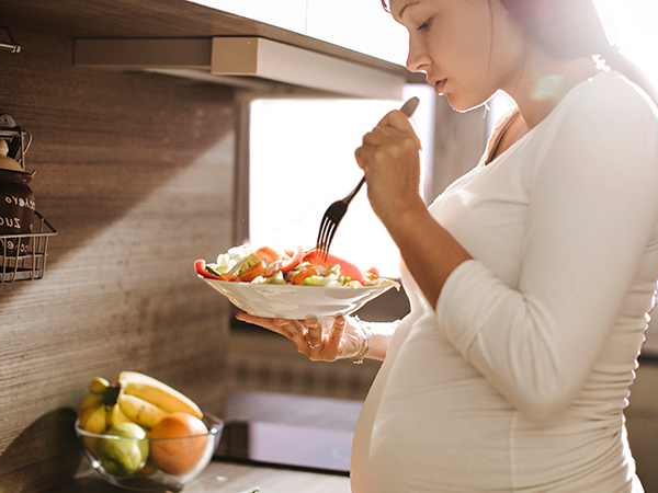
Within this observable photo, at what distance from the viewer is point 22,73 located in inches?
41.0

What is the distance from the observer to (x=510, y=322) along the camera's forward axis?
59cm

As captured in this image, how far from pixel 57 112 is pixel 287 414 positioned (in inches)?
35.3

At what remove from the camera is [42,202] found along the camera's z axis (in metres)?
1.09

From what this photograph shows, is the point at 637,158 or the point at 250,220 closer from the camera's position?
the point at 637,158

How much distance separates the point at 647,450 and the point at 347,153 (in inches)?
51.3

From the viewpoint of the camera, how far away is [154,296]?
139 centimetres

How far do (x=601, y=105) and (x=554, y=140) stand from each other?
0.05m

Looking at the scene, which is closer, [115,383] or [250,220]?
[115,383]

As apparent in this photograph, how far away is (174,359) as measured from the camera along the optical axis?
1473mm

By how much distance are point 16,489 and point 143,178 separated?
0.56 metres

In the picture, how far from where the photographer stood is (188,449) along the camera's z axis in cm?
112

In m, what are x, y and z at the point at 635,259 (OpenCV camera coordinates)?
(0.25, 0.01, 0.59)

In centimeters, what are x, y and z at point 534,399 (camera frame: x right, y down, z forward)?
(17, 13, 60)

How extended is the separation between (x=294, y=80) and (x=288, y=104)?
1337 millimetres

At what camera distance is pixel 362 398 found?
8.10 ft

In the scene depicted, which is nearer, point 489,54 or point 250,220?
point 489,54

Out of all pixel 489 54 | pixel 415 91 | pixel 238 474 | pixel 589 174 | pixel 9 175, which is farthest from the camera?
pixel 415 91

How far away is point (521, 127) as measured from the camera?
878 millimetres

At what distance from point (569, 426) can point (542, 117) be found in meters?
0.32

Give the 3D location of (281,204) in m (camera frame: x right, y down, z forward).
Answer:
(-0.16, -0.14, 2.38)

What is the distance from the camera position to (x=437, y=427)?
28.0 inches

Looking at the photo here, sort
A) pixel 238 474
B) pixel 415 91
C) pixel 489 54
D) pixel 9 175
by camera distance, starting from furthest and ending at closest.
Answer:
pixel 415 91, pixel 238 474, pixel 9 175, pixel 489 54
